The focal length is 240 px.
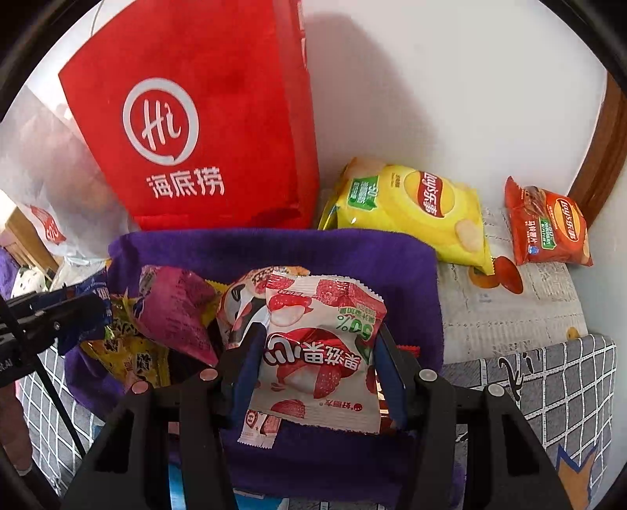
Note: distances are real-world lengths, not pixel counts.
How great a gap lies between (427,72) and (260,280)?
269 mm

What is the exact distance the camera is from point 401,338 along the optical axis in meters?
0.167

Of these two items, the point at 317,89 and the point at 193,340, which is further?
the point at 317,89

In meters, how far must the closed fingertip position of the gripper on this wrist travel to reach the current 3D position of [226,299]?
0.068

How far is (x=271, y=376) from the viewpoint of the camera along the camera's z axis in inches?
3.92

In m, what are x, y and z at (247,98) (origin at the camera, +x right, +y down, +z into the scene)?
(-0.046, -0.109, 0.124)

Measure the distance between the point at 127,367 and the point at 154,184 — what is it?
0.173 meters

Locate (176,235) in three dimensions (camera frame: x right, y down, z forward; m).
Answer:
(-0.153, -0.035, 0.228)

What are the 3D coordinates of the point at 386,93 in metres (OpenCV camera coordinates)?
(0.075, -0.191, 0.208)

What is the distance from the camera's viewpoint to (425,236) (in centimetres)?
21.3

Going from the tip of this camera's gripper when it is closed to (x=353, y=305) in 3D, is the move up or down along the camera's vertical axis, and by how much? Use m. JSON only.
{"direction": "up", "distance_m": 0.019}

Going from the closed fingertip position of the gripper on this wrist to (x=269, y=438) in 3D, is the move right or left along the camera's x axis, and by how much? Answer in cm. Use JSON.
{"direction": "left", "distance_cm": 2.9}

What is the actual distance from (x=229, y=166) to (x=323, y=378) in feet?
0.542

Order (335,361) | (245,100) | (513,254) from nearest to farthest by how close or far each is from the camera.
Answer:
(335,361) < (245,100) < (513,254)

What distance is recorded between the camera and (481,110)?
0.196 metres

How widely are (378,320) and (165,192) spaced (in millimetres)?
227

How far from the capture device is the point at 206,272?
0.229 metres

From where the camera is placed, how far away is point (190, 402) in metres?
0.060

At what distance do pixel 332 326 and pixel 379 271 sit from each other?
0.370ft

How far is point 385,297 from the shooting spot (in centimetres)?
19.6

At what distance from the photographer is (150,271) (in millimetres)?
157

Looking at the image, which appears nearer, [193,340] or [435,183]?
[193,340]

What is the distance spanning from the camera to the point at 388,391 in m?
0.084

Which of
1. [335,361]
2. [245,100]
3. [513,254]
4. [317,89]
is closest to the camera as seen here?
[335,361]

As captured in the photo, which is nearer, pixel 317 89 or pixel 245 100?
pixel 245 100

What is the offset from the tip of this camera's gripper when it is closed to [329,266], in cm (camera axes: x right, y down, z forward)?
(0.9, -3.7, 9.1)

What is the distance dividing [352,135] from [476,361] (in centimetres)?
26.8
